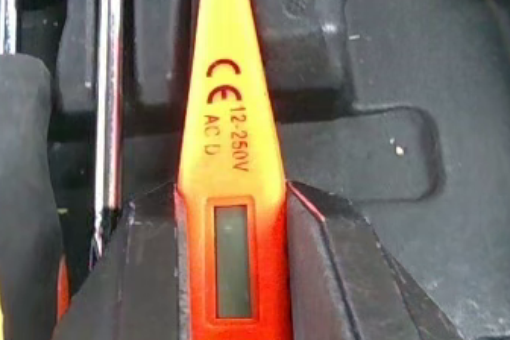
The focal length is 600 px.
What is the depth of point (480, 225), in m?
0.11
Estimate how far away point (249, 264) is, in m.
0.09
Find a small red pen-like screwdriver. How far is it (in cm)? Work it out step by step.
Location: (229, 245)
Opposite edges: (178, 189), (284, 184)
Apparent size = √((284 − 178)² + (189 − 184)²) = 106 px
Actual size ≈ 1.6 cm
Depth = focal length × actual size ÷ apparent size = 600 × 1.6 ÷ 106 = 9.1 cm
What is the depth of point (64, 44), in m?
0.12
